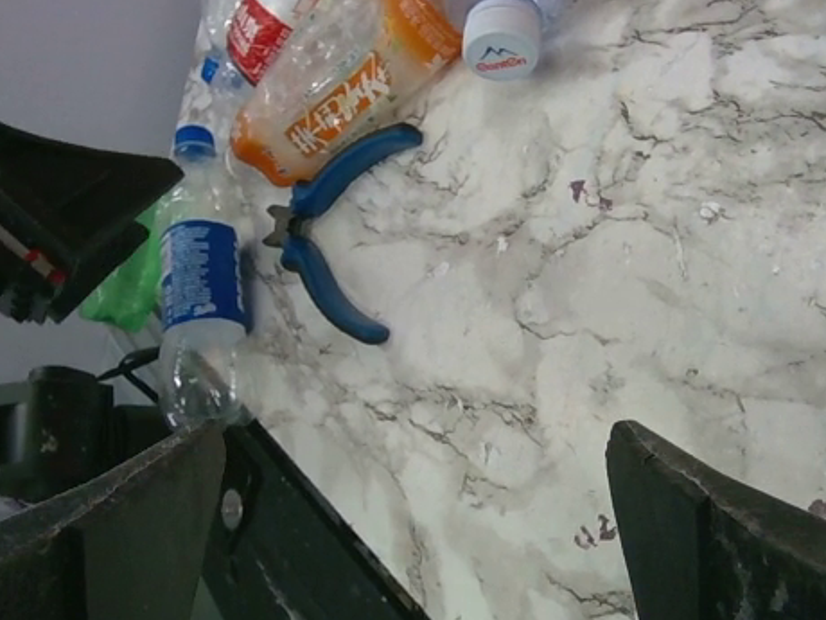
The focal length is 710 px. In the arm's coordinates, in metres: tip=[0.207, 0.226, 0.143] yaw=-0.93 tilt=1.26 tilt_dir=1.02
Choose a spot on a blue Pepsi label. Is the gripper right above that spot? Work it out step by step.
Blue Pepsi label: at (202, 248)
Spot straight below the gripper: (724, 454)
Gap right in the picture ≈ -0.339 m
Gap up in the picture ≈ 0.159 m
Picture right, in the arm's axes = (cos(yaw), sin(yaw)) = (cos(-0.93), sin(-0.93)) = (0.598, -0.802)
Picture up, in the arm's axes = (-sin(yaw), cos(yaw)) = (0.802, 0.598)
Move = gap right × picture right + gap up × picture up = -0.339 × (0.598, -0.802) + 0.159 × (0.802, 0.598) = (-0.075, 0.367) m
Goal = tip + move = (0.207, 0.226) + (-0.075, 0.367) = (0.132, 0.593) m
Length of the move = √((-0.075)² + 0.367²) = 0.375 m
Lined up (within 0.02 m)? 0.375 ≥ 0.02, so no
